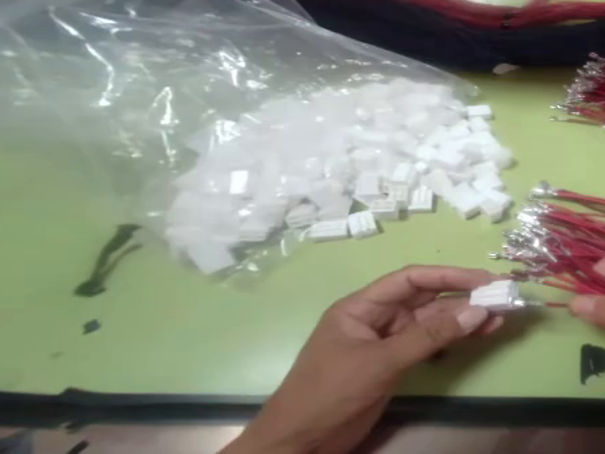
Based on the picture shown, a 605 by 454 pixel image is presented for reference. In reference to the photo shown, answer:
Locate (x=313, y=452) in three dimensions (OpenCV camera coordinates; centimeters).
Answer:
(1.1, 13.9, 27.1)

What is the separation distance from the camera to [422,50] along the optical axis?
543 mm

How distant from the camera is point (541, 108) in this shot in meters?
0.434

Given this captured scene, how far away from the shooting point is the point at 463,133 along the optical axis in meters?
0.425

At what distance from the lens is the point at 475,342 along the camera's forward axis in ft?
1.092

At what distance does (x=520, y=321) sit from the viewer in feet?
1.075

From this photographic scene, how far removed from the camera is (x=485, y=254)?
1.192 ft

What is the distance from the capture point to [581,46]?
451mm

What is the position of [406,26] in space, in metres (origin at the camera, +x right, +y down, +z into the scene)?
(0.096, -0.341, 0.553)

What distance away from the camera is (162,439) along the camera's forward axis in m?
0.386

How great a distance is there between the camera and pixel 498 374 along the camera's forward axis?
1.024ft

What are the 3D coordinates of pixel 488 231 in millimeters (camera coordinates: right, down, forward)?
(138, 16, 375)
